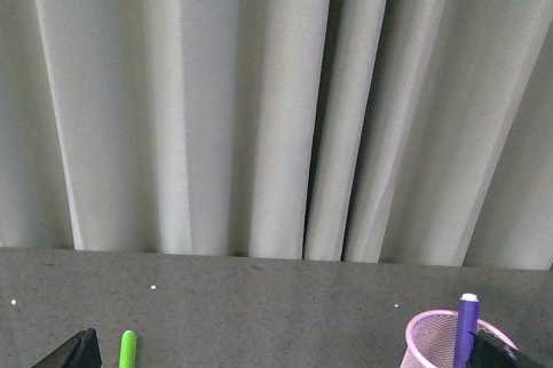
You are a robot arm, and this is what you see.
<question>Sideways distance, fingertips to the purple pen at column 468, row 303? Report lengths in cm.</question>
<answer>right 19.0</answer>
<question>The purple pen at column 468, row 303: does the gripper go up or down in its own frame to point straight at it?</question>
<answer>down</answer>
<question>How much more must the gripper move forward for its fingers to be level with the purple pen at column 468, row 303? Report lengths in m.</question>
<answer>0.240</answer>
